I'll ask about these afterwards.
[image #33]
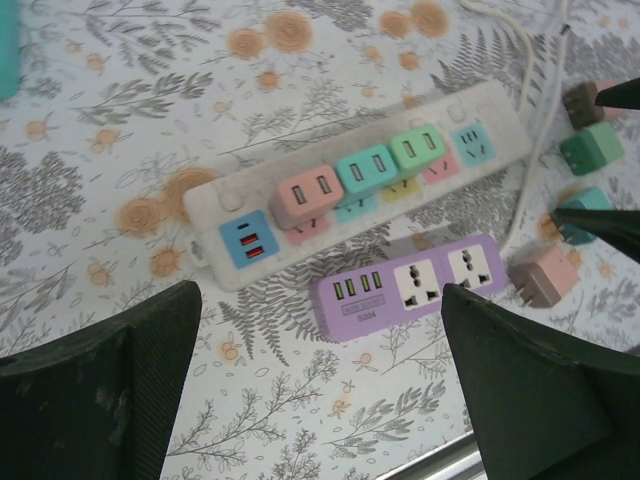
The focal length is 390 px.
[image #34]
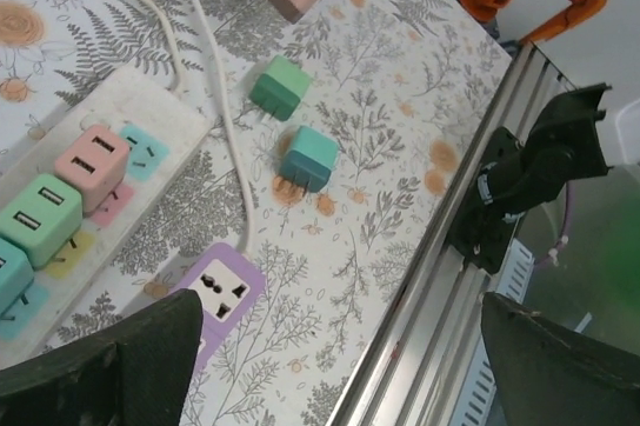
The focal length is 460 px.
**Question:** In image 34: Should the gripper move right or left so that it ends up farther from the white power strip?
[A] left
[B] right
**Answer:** B

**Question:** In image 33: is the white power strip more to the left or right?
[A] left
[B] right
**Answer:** B

